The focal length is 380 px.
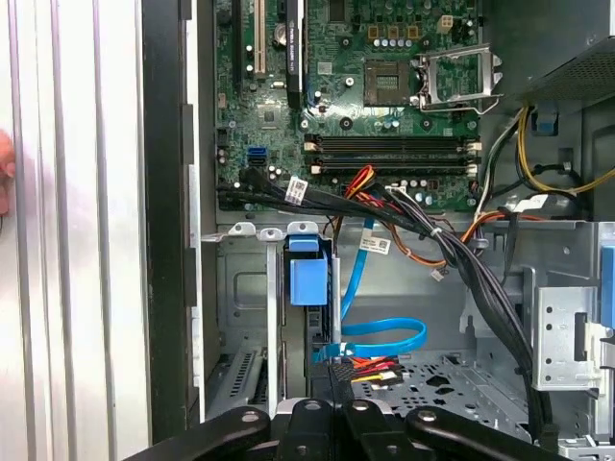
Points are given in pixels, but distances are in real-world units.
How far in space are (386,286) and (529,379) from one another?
0.507ft

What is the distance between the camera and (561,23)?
25.4cm

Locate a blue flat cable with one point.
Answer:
(409, 342)

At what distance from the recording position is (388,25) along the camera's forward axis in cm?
35.0

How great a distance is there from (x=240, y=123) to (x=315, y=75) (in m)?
0.082

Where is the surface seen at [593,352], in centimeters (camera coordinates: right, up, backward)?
(16.6, -6.8, -21.8)

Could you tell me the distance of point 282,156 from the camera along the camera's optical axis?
0.352 meters

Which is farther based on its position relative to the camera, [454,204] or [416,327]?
[454,204]

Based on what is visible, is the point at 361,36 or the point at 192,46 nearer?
the point at 192,46

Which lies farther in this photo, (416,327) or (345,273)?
(345,273)

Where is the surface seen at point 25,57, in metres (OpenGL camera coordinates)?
(-0.268, 0.171, -0.362)

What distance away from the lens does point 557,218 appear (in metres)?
0.343

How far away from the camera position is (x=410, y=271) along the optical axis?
0.375m

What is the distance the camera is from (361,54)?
35.1cm

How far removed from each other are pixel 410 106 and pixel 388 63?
0.144 feet

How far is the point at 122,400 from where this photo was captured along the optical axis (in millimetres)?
377

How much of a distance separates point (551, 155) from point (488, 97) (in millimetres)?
96

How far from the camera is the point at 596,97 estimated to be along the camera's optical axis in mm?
319
